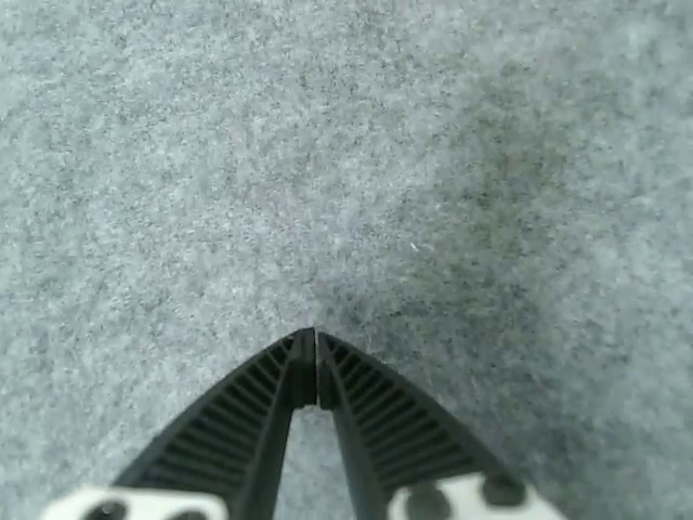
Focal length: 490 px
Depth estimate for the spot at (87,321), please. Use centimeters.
17.3 cm

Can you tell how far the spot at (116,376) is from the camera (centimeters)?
16.6 cm

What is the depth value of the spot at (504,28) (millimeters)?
179 mm

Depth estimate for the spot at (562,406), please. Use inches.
5.6 in

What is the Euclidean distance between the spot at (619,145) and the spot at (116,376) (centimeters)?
18.4 cm

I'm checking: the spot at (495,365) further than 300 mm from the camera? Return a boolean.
false

